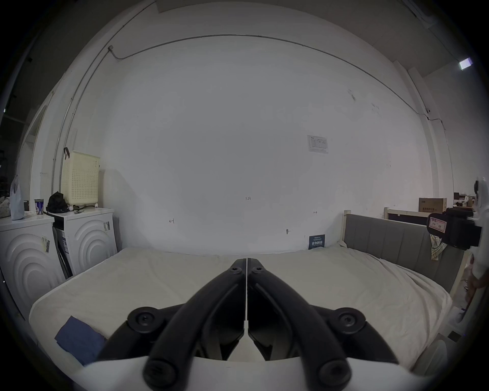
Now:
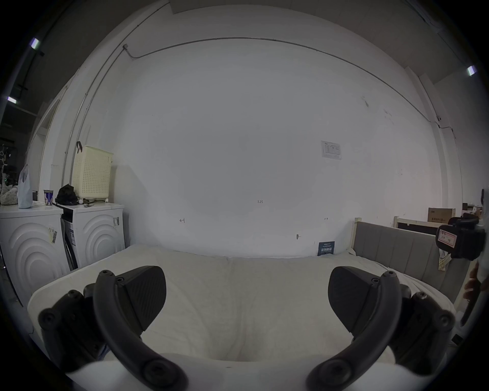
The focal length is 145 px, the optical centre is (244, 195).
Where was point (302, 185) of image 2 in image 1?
[289, 180]
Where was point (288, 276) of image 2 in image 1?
[280, 271]
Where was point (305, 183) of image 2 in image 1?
[292, 178]
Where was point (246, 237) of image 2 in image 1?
[236, 235]
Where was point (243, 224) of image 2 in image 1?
[232, 221]
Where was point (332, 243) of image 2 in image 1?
[323, 236]
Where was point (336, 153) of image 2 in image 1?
[322, 147]
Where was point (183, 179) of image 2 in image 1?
[170, 180]
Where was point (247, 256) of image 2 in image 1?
[238, 253]
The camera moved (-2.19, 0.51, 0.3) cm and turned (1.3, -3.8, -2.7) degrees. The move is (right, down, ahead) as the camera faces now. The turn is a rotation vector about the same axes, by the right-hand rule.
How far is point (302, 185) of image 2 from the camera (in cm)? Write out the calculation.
In image 1: (289, 180)
Lens distortion: small
With the camera's turn undone = (289, 180) rotated by (-1.3, 3.8, 2.7) degrees = (300, 185)
Parallax in x = 300 − 302 = -2 px, too small to triangulate
Estimated depth ≈ 116.3 cm
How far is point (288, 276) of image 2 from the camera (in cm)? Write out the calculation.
In image 1: (280, 271)
Lens distortion: too large to triangulate
Estimated depth ≈ 77.5 cm
